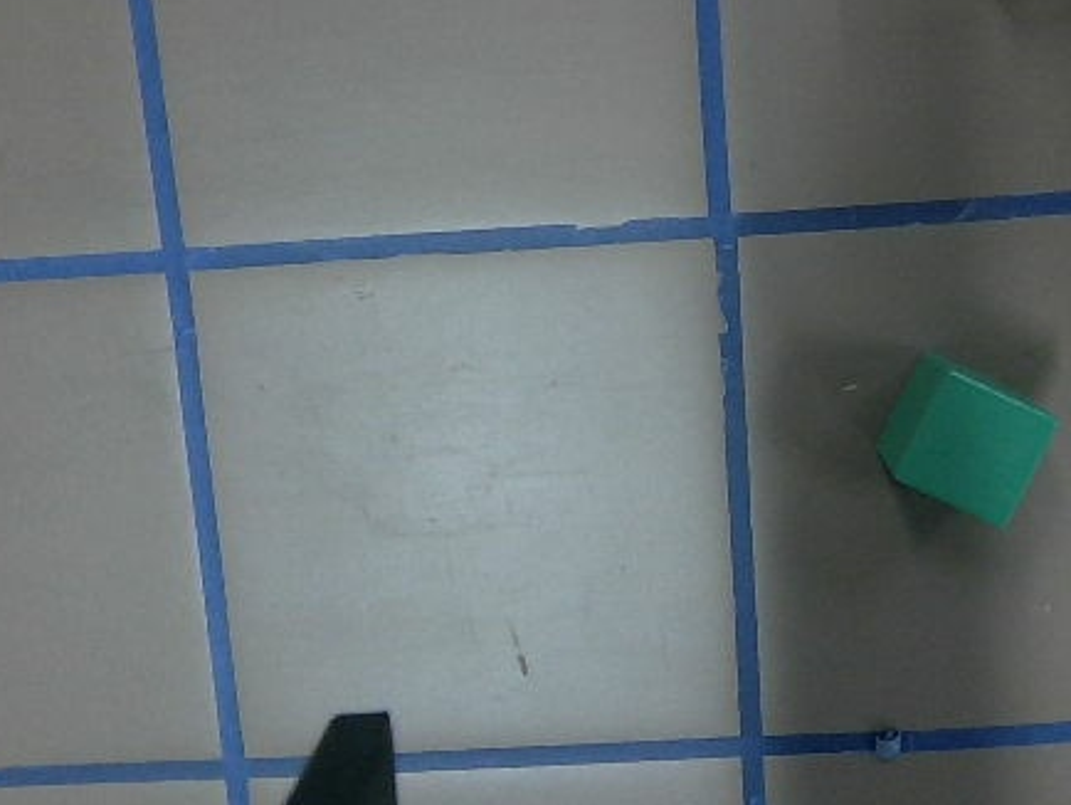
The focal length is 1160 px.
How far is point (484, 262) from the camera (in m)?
0.504
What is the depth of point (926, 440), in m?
0.471
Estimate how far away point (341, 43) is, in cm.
48.6
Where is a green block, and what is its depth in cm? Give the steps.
Location: (966, 440)
Edges: (896, 407), (1033, 475)
Size in pixels = √((1033 − 896)² + (475 − 407)²) = 153 px
Real size ≈ 6.2 cm
Depth = focal length × real size ÷ size in pixels = 1160 × 6.2 ÷ 153 = 47.0 cm
